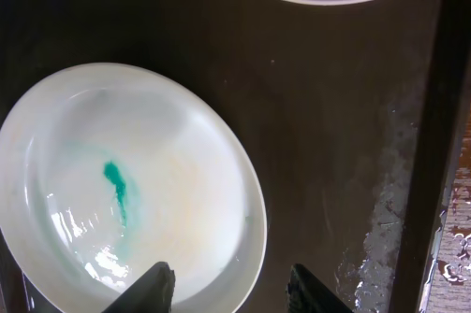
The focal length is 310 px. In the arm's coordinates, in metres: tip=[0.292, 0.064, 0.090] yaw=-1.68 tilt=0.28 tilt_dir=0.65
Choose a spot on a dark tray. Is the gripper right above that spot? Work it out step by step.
Dark tray: pixel (351, 140)
Spot straight below the gripper: (258, 190)
Error right in the image ≈ 0.053 m
Error up in the image ≈ 0.031 m
Image right, in the arm's axes = (cos(yaw), sin(yaw)) = (cos(-1.68), sin(-1.68)) = (-0.109, -0.994)
Image up, in the arm's axes = (-sin(yaw), cos(yaw)) = (0.994, -0.109)
Move = error right × image right + error up × image up = 0.053 × (-0.109, -0.994) + 0.031 × (0.994, -0.109) = (0.025, -0.056) m
Goal = tip + move = (0.292, 0.064) + (0.025, -0.056) = (0.317, 0.008) m
Distance to move = √(0.025² + (-0.056)²) = 0.061 m
Lined up (within 0.02 m)? 0.061 ≥ 0.02, so no
